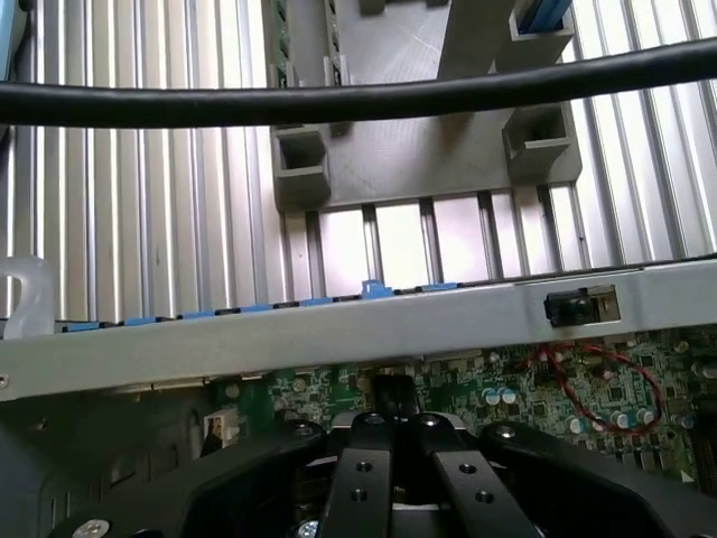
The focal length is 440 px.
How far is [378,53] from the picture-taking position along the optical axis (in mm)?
312

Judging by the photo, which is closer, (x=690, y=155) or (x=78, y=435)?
(x=78, y=435)

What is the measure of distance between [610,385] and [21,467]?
282mm

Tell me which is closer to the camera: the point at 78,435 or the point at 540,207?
the point at 78,435

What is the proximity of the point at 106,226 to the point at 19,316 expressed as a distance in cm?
17.5

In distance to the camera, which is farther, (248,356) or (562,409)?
(562,409)

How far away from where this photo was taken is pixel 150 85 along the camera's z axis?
32.5 centimetres

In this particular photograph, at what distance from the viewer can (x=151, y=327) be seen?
0.407 feet

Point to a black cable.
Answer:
(336,100)

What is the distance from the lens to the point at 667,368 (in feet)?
0.84

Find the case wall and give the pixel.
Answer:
[336,332]

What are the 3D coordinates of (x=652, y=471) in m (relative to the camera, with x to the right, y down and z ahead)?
(0.168, 0.112, 0.248)

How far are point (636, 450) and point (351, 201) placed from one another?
0.752 feet

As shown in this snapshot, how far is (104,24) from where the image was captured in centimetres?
33.6

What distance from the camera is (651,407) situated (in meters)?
0.26

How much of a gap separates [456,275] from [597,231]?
99 millimetres

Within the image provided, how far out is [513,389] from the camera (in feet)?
0.86

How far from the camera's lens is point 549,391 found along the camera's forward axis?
260 mm

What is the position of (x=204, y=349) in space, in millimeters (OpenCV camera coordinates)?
(-43, 21, 122)
